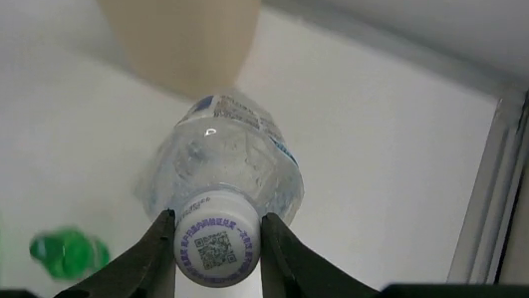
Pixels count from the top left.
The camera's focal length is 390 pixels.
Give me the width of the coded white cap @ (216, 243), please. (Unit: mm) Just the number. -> 27
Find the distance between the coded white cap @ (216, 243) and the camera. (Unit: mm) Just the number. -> 123
